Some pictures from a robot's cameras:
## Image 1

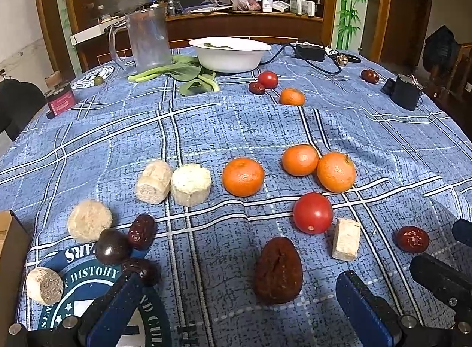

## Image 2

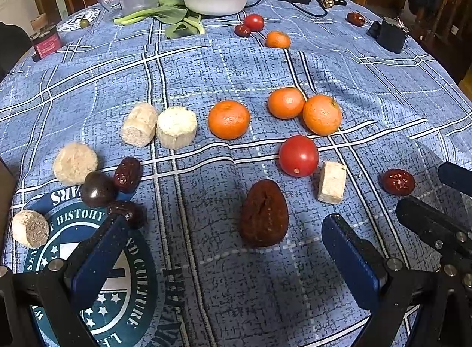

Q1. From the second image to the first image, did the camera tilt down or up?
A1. Up

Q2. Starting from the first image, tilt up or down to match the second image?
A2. Down

